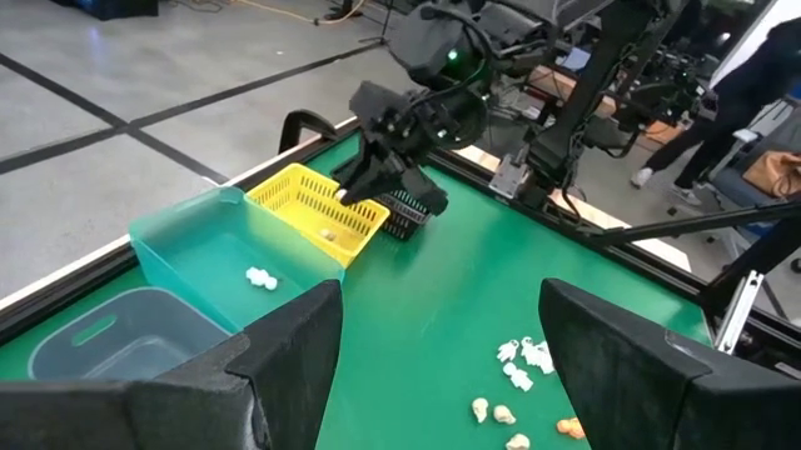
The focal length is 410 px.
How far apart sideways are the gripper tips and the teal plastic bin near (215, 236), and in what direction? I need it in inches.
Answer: About 9 inches left.
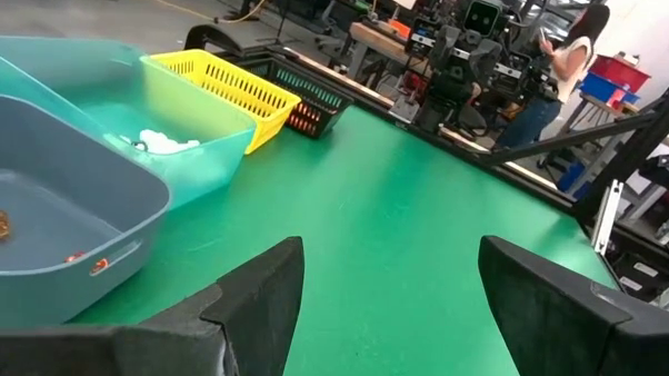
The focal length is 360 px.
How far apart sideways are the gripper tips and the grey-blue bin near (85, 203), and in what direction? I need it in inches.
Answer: About 8 inches left.
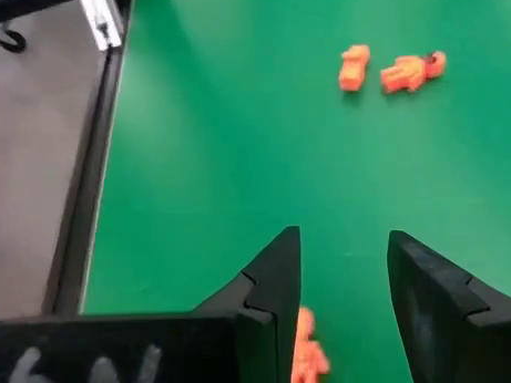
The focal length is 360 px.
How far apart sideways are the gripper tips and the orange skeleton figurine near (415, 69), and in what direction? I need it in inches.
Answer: About 2 inches right.
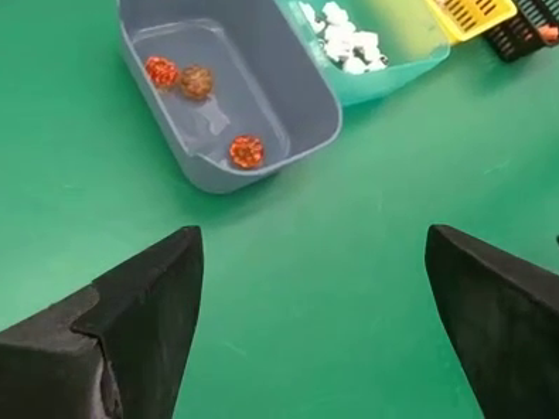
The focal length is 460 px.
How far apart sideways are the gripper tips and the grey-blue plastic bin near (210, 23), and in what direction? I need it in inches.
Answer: About 2 inches left.
